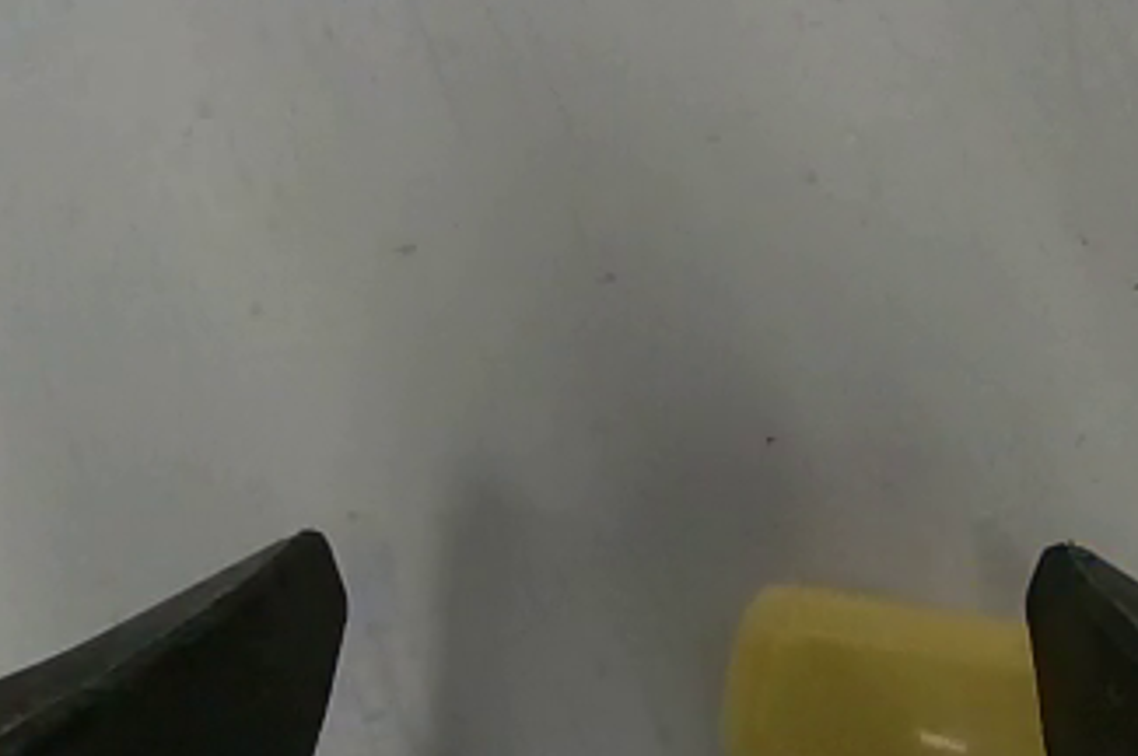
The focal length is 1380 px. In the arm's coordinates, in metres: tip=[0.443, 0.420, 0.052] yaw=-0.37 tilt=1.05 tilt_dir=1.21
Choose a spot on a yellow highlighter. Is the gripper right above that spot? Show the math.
Yellow highlighter: pixel (866, 698)
Going straight down, the gripper lands at: (693, 582)
Offset right in the image ≈ 0.020 m
Offset up in the image ≈ -0.014 m
Image right, in the arm's axes = (cos(yaw), sin(yaw)) = (cos(-0.37), sin(-0.37)) = (0.932, -0.362)
Image up, in the arm's axes = (-sin(yaw), cos(yaw)) = (0.362, 0.932)
Move = offset right * image right + offset up * image up = 0.020 * (0.932, -0.362) + (-0.014) * (0.362, 0.932) = (0.014, -0.020) m
Goal = tip + move = (0.443, 0.420) + (0.014, -0.020) = (0.457, 0.400) m
Distance to move = sqrt(0.014^2 + (-0.020)^2) = 0.024 m
Lined up (within 0.02 m)? 0.024 >= 0.02, so no
